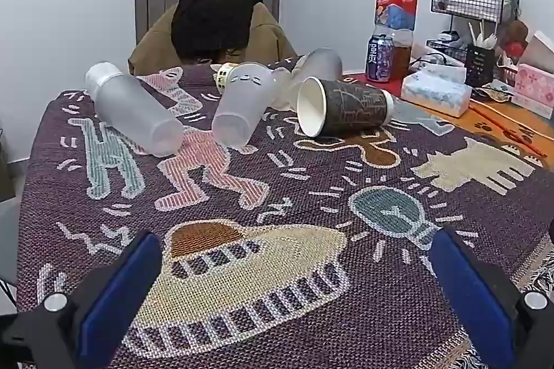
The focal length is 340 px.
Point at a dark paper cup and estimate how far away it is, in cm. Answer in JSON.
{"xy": [329, 108], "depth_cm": 46.6}
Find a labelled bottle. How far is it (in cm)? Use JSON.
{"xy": [125, 105], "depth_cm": 43.3}
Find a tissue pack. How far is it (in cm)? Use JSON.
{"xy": [436, 92], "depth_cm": 65.5}
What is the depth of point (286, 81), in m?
0.61
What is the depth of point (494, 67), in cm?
86.7
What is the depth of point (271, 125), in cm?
54.1
